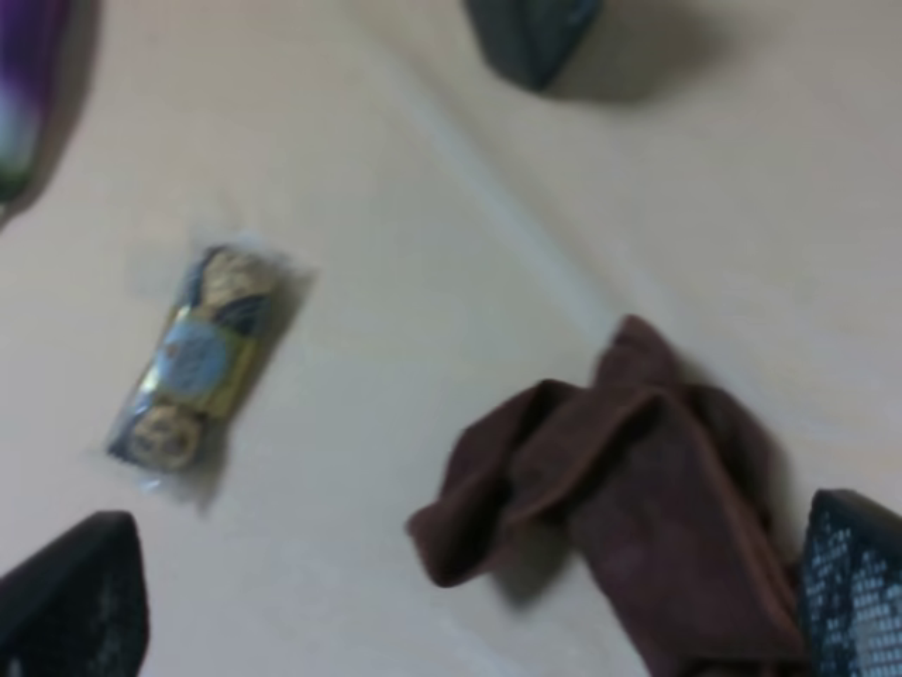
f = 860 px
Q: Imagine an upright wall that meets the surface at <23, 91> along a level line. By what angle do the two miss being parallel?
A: 22°
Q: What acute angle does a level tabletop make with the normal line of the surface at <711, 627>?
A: 58°
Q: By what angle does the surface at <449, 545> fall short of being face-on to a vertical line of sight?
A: 43°
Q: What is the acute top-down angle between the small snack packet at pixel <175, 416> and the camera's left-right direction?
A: 69°
